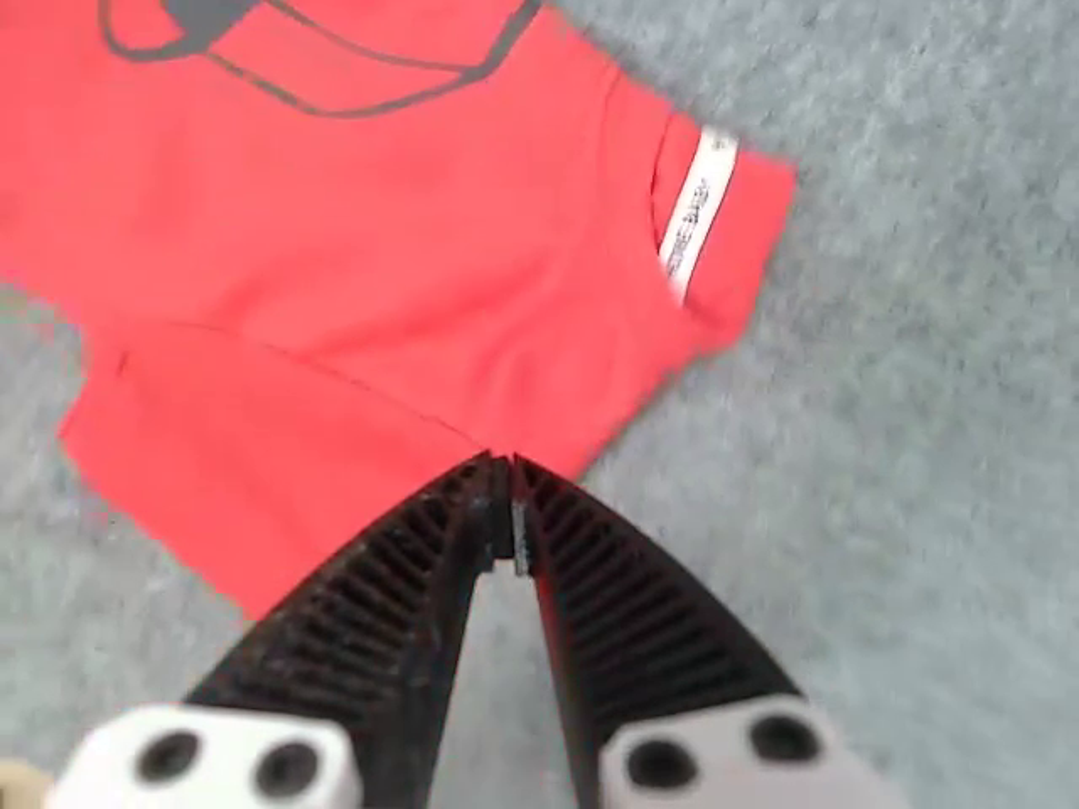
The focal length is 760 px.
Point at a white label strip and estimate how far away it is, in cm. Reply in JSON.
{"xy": [695, 206], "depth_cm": 23.1}
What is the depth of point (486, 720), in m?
0.28
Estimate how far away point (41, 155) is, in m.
0.21
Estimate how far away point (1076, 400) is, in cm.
26.7
